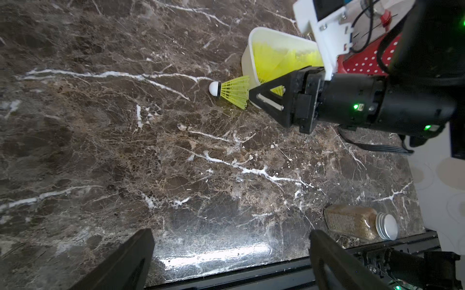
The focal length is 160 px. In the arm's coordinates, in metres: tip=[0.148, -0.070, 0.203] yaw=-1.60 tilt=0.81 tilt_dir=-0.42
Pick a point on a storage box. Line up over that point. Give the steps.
Storage box: pixel (246, 60)
Where the gripper would land: (186, 207)
Gap right in the image ≈ 0.100 m
Gap up in the image ≈ 0.274 m
Image right, in the arm's axes = (cos(yaw), sin(yaw)) = (cos(-1.60), sin(-1.60)) = (-0.029, -1.000)
Image up, in the arm's axes = (-sin(yaw), cos(yaw)) = (1.000, -0.029)
Move = gap right × image right + gap up × image up = 0.100 × (-0.029, -1.000) + 0.274 × (1.000, -0.029) = (0.271, -0.108) m
Goal = tip + move = (0.148, -0.070) + (0.271, -0.108) = (0.419, -0.178) m
Length of the move = √(0.271² + (-0.108)²) = 0.292 m
Already lined up (within 0.02 m)? 0.292 ≥ 0.02, so no
